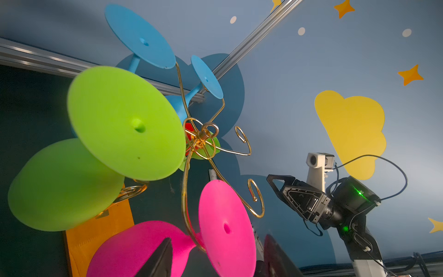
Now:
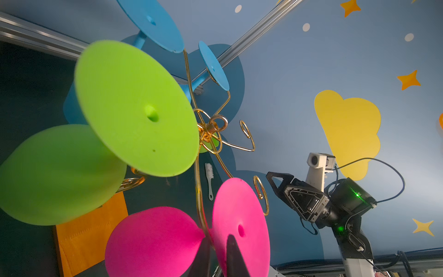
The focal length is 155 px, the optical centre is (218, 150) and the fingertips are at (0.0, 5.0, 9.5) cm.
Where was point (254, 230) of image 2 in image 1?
[239, 228]
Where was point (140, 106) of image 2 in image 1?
[127, 119]
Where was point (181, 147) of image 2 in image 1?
[166, 154]
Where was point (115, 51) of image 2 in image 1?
[106, 77]
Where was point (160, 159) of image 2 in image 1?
[145, 165]
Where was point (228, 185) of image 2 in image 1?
[209, 187]
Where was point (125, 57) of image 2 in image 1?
[114, 80]
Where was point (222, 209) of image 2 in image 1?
[206, 209]
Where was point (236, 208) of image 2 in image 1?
[220, 207]
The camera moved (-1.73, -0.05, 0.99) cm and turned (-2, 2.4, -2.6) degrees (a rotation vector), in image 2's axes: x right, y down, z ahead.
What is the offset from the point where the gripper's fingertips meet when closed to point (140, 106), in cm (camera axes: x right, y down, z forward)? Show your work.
Same point in image 1: (127, 119)
Lens distortion: small
Without the rotation = (127, 119) rotated by (2, -2.4, 2.6) degrees = (119, 108)
Parallax in x = 119 - 140 = -21 px
Pixels from centre = 119 - 218 = -99 px
Depth = (focal length * move right - pixels from centre * move ahead) / parallax = (155 * (-1.73) - (-99) * 0.99) / (-21) = (-268.15 - (-98.01)) / (-21) = -170.14 / (-21) = 8.1 cm
Right of the camera = (x - centre x) * depth / focal length = (140 - 218) * 8.1 / 155 = -4.1 cm
Down from the camera = (y - centre y) * depth / focal length = (106 - 150) * 8.1 / 155 = -2.3 cm
From the fingertips = (right, down, depth) - fingertips = (-4.1, -2.3, 8.1) - (0.0, 5.0, 9.5) = (-4.1, -7.3, -1.4) cm
Would the fingertips close on that exact spot? no
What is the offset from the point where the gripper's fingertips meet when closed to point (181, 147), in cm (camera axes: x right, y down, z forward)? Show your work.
Same point in image 1: (166, 154)
Lens distortion: small
Without the rotation = (166, 154) rotated by (2, -2.4, 2.6) degrees = (159, 146)
Parallax in x = 159 - 181 = -22 px
Pixels from centre = 159 - 218 = -59 px
Depth = (focal length * move right - pixels from centre * move ahead) / parallax = (155 * (-1.73) - (-59) * 0.99) / (-22) = (-268.15 - (-58.41)) / (-22) = -209.74 / (-22) = 9.5 cm
Right of the camera = (x - centre x) * depth / focal length = (181 - 218) * 9.5 / 155 = -2.3 cm
Down from the camera = (y - centre y) * depth / focal length = (147 - 150) * 9.5 / 155 = -0.2 cm
From the fingertips = (right, down, depth) - fingertips = (-2.3, -0.2, 9.5) - (0.0, 5.0, 9.5) = (-2.3, -5.2, 0.0) cm
Would the fingertips close on that exact spot? no
